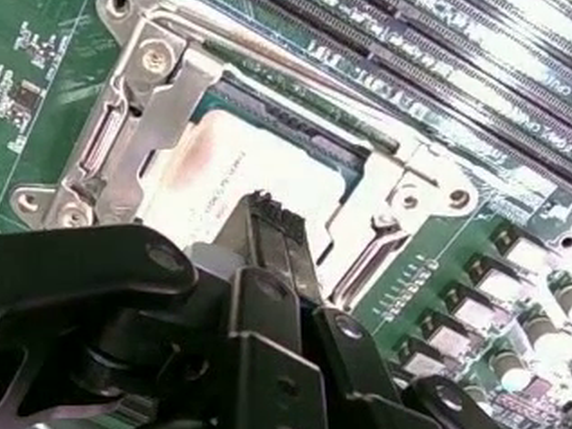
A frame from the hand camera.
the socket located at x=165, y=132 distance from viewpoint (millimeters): 167
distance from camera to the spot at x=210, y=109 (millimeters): 167
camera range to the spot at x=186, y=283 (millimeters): 111
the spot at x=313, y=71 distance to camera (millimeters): 168
